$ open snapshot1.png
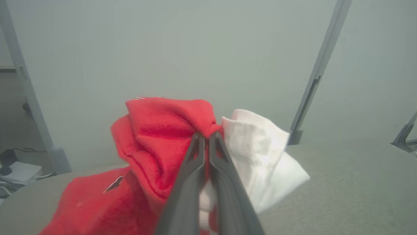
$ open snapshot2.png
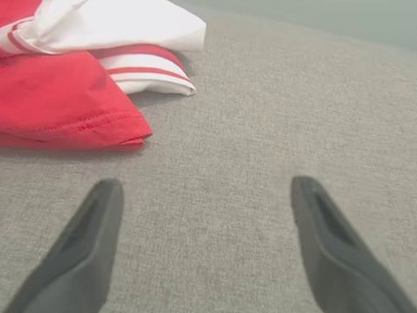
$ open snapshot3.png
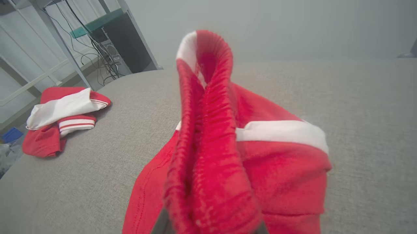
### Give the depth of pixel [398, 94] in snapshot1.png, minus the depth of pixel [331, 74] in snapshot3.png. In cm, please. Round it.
78

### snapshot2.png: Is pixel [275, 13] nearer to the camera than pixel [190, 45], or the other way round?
pixel [190, 45]

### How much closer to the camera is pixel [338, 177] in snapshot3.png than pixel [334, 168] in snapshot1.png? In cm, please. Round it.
28

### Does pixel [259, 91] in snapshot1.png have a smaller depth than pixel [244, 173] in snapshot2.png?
nope

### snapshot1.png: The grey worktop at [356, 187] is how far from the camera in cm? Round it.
36

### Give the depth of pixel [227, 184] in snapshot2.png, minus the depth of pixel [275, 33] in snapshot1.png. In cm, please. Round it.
-36

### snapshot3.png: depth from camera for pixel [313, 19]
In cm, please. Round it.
46

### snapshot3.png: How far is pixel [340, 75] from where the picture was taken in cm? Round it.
23

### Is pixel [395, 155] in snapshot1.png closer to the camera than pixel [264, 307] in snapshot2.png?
nope

